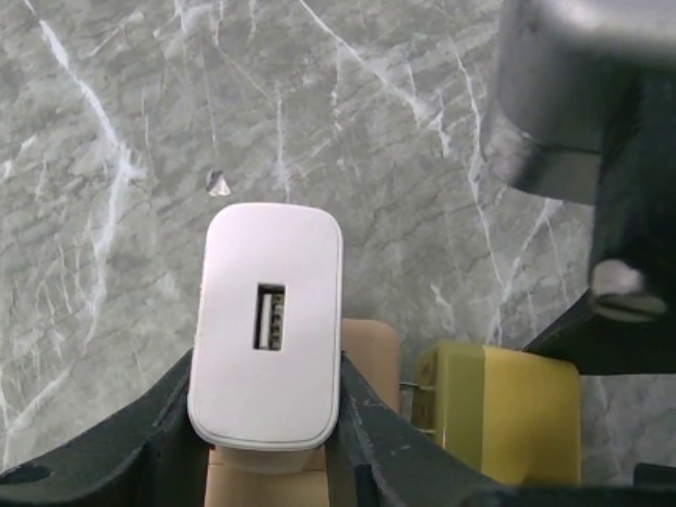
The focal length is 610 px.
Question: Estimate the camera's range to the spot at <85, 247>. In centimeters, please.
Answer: 23.9

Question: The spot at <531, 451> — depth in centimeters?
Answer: 17.5

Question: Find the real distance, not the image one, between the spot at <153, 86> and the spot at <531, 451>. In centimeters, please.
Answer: 21.4

